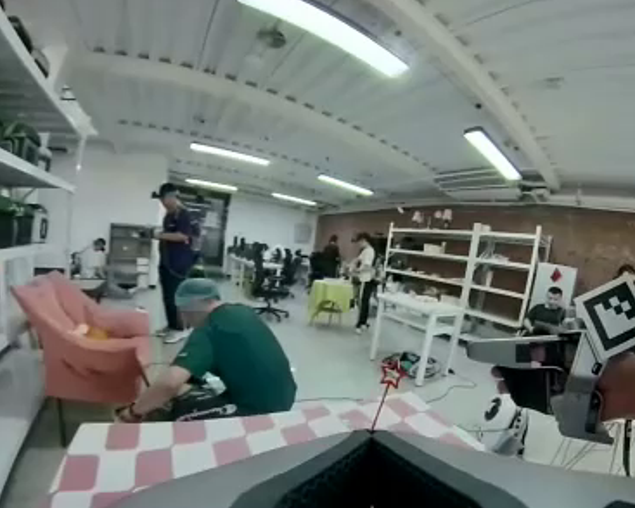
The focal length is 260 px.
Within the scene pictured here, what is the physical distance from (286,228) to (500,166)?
458.0 centimetres

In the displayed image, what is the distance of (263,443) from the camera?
1.425ft

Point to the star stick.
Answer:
(388, 377)

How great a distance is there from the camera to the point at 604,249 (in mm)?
2366

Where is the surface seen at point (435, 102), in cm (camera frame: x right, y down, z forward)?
(118.4, -168.2, 251.7)

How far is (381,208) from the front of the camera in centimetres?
559.8

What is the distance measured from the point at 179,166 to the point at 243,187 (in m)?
1.60

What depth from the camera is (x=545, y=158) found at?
8.375ft

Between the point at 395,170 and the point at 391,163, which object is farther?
the point at 395,170

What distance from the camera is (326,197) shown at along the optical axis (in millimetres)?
5936

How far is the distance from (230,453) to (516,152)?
4.10 m

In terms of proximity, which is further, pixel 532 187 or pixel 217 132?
pixel 217 132

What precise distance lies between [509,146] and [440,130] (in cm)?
92.9

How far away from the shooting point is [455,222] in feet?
14.82

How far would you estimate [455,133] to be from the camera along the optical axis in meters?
2.98

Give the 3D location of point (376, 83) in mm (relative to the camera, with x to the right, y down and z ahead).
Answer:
(535, -1778, 2496)

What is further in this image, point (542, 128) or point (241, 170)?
point (241, 170)

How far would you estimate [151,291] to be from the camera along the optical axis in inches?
194.75
